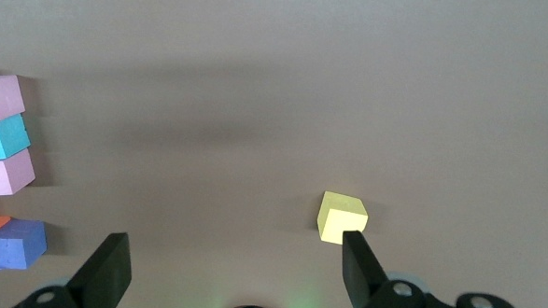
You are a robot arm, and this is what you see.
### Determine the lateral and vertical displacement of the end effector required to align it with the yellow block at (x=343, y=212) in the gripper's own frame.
The sideways and vertical offset from the gripper's axis to the yellow block at (x=343, y=212) is 14.3 cm right and 15.2 cm down.

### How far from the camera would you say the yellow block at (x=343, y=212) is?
Its depth is about 56.3 cm.

